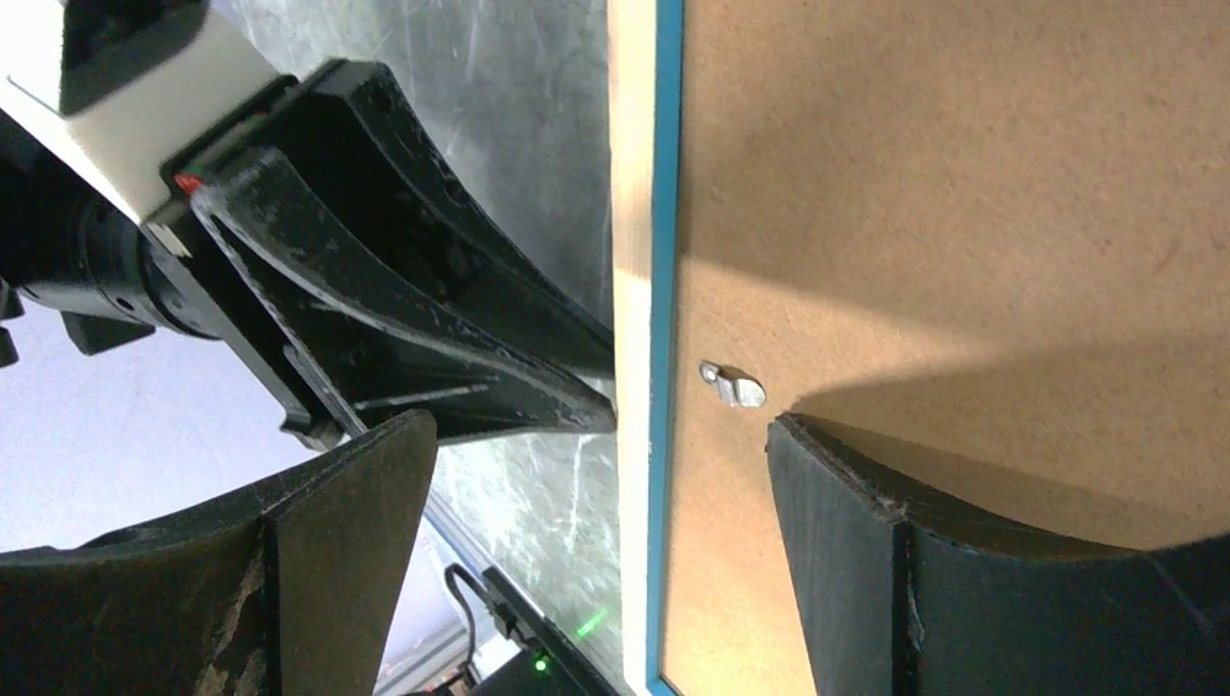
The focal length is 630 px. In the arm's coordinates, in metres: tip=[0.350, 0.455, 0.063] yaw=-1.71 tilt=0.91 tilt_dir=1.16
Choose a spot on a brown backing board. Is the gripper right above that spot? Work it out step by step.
Brown backing board: at (955, 187)
Going straight down, the gripper lands at: (701, 369)
Gap right in the picture ≈ 0.047 m
Gap up in the picture ≈ 0.066 m
Picture right, in the arm's axes = (cos(yaw), sin(yaw)) = (cos(-1.71), sin(-1.71)) = (-0.139, -0.990)
Picture up, in the arm's axes = (-sin(yaw), cos(yaw)) = (0.990, -0.139)
Move = gap right * picture right + gap up * picture up = 0.047 * (-0.139, -0.990) + 0.066 * (0.990, -0.139) = (0.059, -0.056) m
Target = tip + move = (0.350, 0.455) + (0.059, -0.056) = (0.409, 0.399) m
Length of the move = sqrt(0.059^2 + (-0.056)^2) = 0.081 m
Lined up (within 0.02 m)? 0.081 >= 0.02, so no
